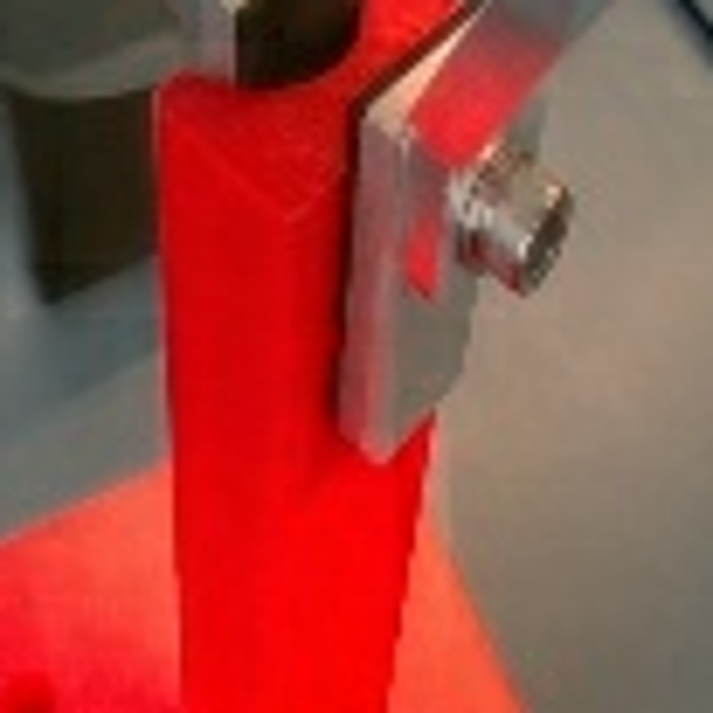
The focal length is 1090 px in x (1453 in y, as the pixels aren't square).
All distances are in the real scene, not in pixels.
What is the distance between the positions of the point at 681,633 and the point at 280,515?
0.733 ft

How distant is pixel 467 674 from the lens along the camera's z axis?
268mm

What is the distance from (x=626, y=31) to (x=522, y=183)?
1.257 feet

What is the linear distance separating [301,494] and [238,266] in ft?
0.101

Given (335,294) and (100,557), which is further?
(100,557)

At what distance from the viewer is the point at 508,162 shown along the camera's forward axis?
0.372 feet

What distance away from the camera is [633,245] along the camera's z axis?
0.415m

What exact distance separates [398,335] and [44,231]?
0.844ft

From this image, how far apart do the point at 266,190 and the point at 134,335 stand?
263mm

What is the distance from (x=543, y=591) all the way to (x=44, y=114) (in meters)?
0.190

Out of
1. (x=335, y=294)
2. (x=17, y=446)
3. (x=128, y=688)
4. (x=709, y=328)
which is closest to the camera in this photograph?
(x=335, y=294)

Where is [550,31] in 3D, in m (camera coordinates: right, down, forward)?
(0.018, -0.023, 0.108)

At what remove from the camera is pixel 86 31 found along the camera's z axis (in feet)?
1.397

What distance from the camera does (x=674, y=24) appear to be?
48.0 centimetres

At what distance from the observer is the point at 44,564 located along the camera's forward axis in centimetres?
27.3

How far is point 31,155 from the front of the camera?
34.2 cm

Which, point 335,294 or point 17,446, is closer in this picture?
point 335,294

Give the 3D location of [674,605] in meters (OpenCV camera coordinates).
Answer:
(0.099, 0.059, 0.341)

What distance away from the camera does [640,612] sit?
1.111 feet

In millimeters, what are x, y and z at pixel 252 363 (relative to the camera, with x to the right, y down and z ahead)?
(-13, 1, 135)

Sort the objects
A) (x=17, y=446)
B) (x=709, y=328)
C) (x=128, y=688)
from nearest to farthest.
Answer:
(x=128, y=688)
(x=17, y=446)
(x=709, y=328)

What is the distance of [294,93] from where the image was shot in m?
0.131
